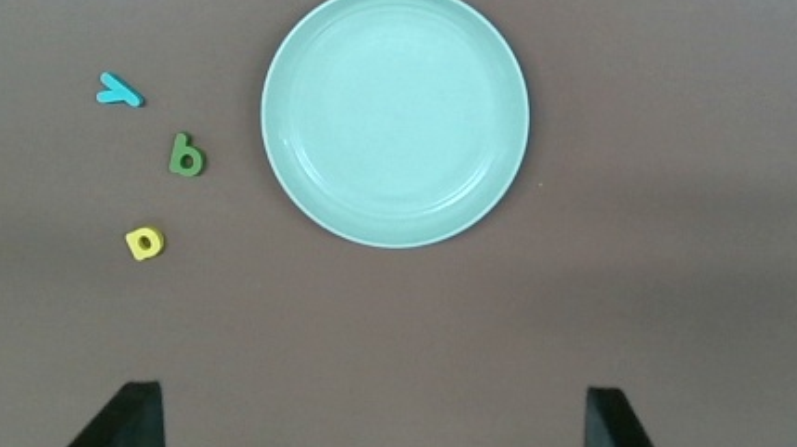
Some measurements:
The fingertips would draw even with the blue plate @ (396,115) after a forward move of 39.7 centimetres.
